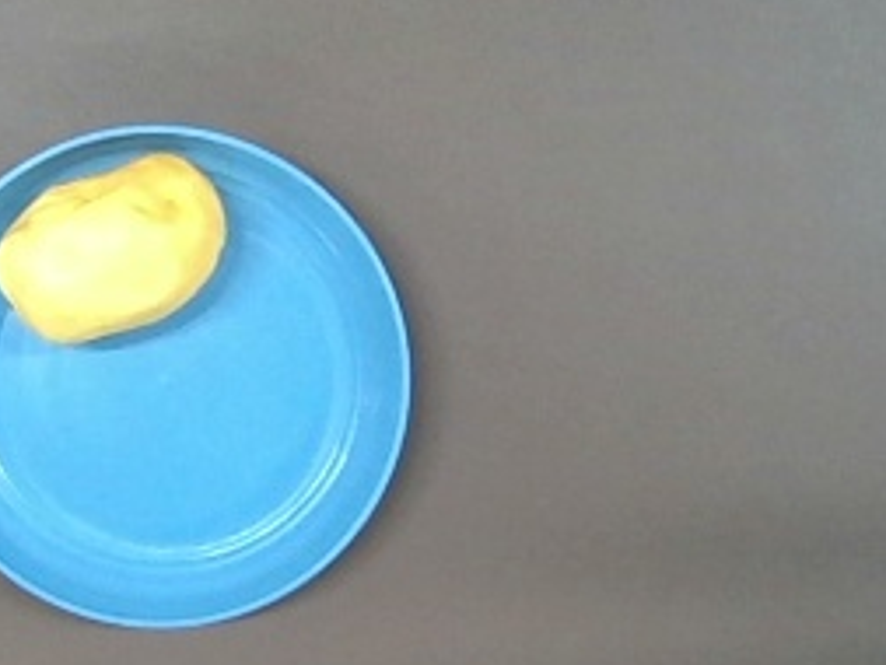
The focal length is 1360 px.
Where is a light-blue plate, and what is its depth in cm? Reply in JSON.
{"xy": [166, 474], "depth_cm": 55.6}
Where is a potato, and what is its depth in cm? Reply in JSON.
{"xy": [113, 250], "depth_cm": 50.3}
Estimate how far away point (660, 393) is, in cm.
55.3
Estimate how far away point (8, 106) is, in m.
0.548
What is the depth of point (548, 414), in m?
0.555
